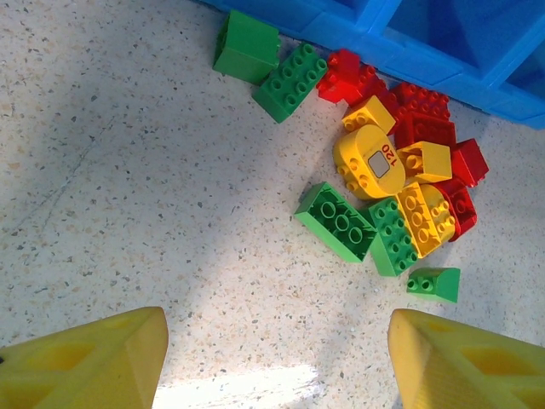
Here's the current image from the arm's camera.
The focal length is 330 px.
(1) Range to the yellow brick at column 427, row 159? Measure in inches.
Solution: 11.8 inches
(2) Please state the horizontal and vertical adjustment that aligns the gripper's axis with the small green brick at column 249, row 43. Measure in inches.
Solution: left: 0.8 inches and up: 2.7 inches
(3) Is the small green brick at column 249, row 43 still farther away than 10 inches along the line the tool tip is pointing?
Solution: no
(4) How far do I need to slide sideways to line up with the yellow brick at column 427, row 159? Measure in inches.
Solution: right: 5.3 inches
